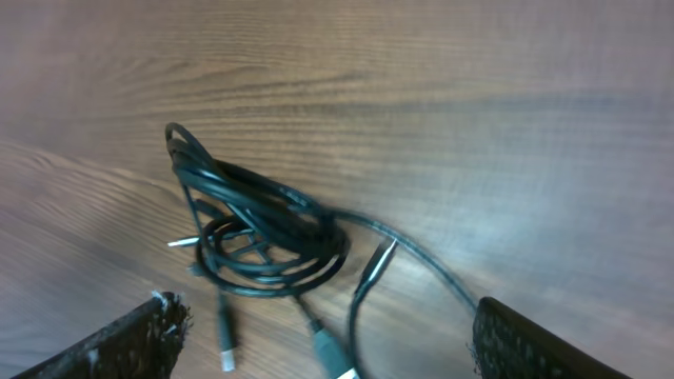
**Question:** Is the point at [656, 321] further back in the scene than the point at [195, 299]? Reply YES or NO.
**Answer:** NO.

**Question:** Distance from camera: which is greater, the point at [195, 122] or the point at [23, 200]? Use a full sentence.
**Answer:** Of the point at [195, 122] and the point at [23, 200], the more distant from the viewpoint is the point at [23, 200].

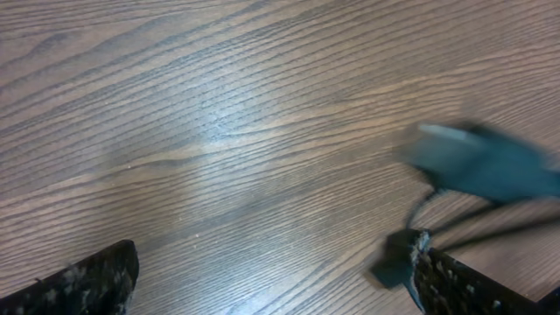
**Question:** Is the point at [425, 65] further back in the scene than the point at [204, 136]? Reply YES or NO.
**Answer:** YES.

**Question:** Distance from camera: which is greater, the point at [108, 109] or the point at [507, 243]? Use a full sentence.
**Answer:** Of the point at [108, 109] and the point at [507, 243], the more distant from the viewpoint is the point at [507, 243].

